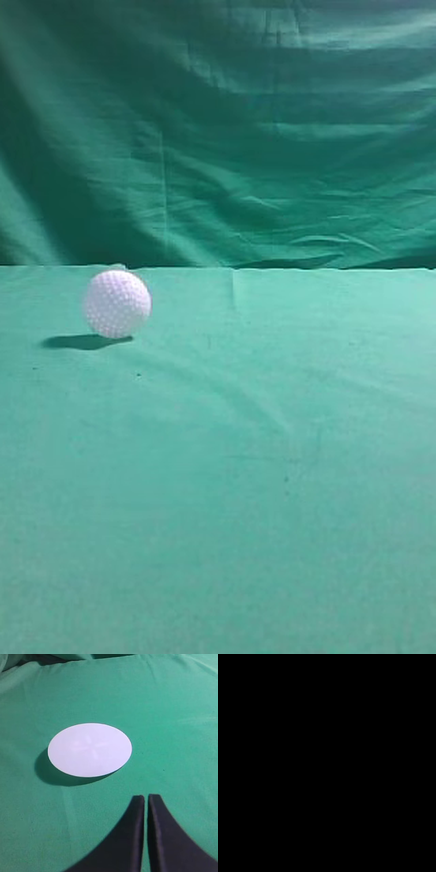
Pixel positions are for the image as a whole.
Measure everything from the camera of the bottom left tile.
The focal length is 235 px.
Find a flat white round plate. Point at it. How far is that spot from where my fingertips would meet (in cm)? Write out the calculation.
Where the fingertips would meet: at (147, 813), depth ≈ 12.0 cm
Flat white round plate: at (89, 750), depth ≈ 34.2 cm
Forward = object depth - fingertip depth = 34.2 - 12.0 = 22.2 cm
Right of the fingertips ≈ -8.0 cm
Down from the fingertips ≈ -3.3 cm
Distance = sqrt(forward^2 + right^2 + down^2) = sqrt(22.2^2 + (-8.0)^2 + (-3.3)^2) = 23.8 cm
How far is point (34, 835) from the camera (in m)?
0.249
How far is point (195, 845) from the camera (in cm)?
7.5
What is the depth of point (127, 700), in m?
0.466
